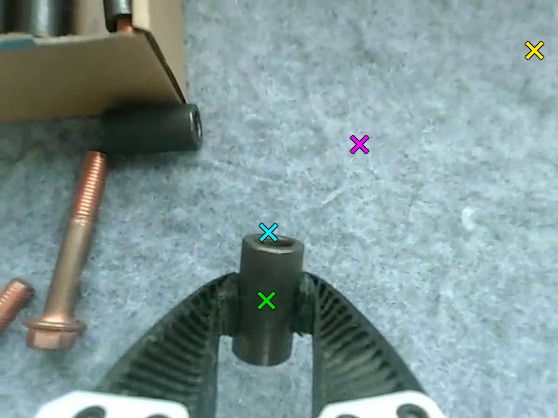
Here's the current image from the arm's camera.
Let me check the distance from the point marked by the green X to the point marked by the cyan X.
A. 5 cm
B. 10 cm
A
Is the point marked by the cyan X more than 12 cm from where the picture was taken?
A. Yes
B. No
A
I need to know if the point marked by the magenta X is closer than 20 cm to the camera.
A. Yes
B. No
A
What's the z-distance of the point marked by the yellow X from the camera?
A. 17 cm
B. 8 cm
A
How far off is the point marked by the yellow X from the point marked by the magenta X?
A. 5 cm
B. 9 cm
B
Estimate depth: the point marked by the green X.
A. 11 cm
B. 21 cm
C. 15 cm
A
